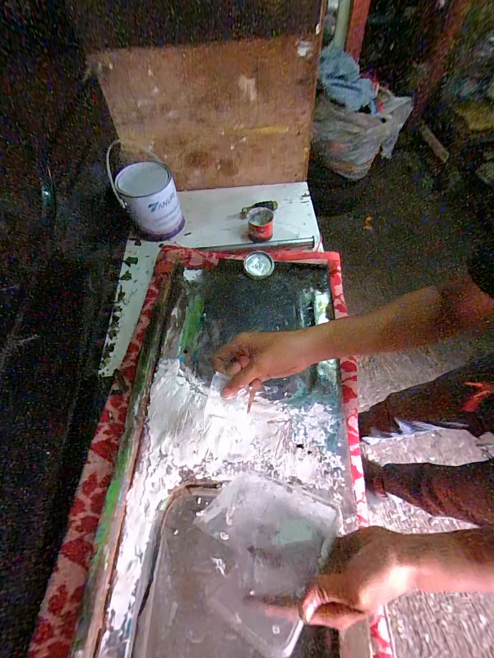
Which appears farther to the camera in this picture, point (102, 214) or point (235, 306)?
point (102, 214)

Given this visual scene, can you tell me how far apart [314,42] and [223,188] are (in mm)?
414

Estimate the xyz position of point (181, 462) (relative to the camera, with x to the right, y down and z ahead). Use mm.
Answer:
(-108, 220, 475)

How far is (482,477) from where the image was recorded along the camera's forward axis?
0.631m

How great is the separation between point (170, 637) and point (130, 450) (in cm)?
25.1

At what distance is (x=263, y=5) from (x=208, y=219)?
1.577ft

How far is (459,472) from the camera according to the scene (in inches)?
26.54

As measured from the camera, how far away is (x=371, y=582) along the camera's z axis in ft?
0.861

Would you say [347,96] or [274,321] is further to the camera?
[347,96]

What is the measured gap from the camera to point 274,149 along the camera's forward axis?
0.852m

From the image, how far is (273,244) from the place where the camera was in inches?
30.95

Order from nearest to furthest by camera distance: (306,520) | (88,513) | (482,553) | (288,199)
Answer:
(482,553), (306,520), (88,513), (288,199)

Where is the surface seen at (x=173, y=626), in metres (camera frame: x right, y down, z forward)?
(-0.101, 0.412, 0.401)

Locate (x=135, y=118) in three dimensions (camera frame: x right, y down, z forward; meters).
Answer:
(-0.283, -0.531, 0.732)

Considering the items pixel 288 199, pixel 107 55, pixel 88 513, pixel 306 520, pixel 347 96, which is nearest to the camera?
pixel 306 520

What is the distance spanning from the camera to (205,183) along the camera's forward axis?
92.8cm

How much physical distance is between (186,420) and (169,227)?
0.551m

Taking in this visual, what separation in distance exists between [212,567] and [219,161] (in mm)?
956

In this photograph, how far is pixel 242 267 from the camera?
66.9cm

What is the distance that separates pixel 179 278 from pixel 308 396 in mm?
376

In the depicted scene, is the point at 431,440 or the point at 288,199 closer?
the point at 288,199

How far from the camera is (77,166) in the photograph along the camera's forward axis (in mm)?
637

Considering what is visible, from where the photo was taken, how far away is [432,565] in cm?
27.3
